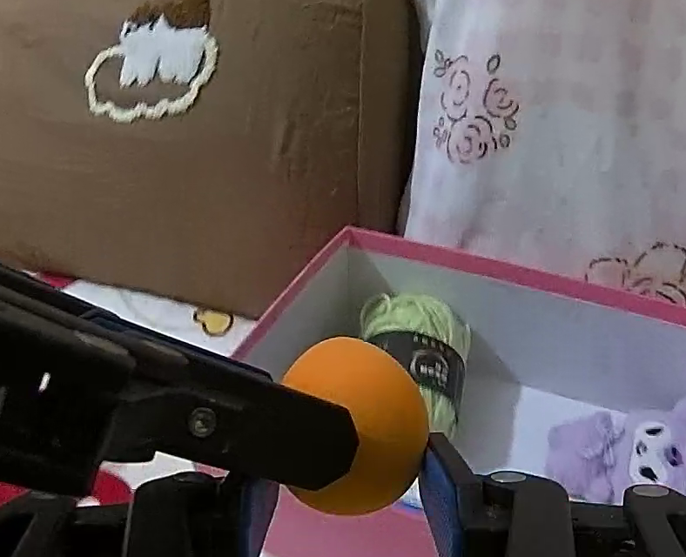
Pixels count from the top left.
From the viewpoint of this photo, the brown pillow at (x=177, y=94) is 0.492 m away.
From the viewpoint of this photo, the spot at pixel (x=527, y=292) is 0.427 m away.
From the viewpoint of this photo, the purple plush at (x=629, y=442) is 0.381 m away.
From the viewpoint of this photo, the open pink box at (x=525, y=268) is 0.419 m away.
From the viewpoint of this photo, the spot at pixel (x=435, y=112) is 0.443 m away.
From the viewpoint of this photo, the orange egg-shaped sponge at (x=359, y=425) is 0.133 m away.
